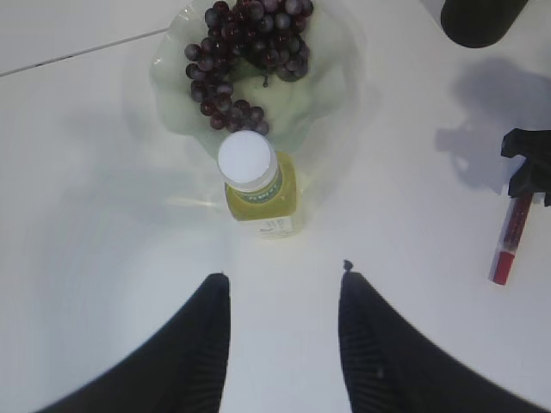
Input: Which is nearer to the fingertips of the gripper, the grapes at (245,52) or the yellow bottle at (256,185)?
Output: yellow bottle
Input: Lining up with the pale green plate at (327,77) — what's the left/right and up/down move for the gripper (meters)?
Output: 0.053 to the right; 0.023 up
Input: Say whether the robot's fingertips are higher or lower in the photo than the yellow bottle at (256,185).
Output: lower
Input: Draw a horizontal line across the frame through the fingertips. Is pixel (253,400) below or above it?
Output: below
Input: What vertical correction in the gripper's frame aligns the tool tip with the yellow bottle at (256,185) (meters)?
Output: 0.028 down
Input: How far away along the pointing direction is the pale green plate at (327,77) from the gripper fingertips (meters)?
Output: 0.391
